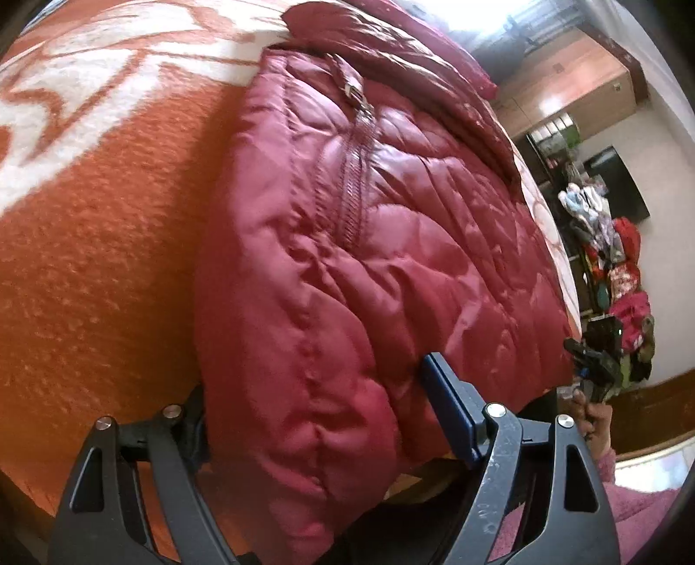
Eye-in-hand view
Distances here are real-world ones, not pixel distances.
Pixel (530, 137) lies at a distance from pixel (297, 298) of about 2.489 meters.
The image puts pixel (341, 267) at a depth of 0.102 meters.
The camera sees pixel (295, 420) at a depth of 0.071 meters.
Relative to the camera, pixel (477, 75) sits at a depth of 0.855 meters.
Of pixel (297, 298) and pixel (450, 273), the one farther from the camera is pixel (450, 273).
When pixel (467, 355) and pixel (530, 137) are compared by distance to the camera, the closer is pixel (467, 355).
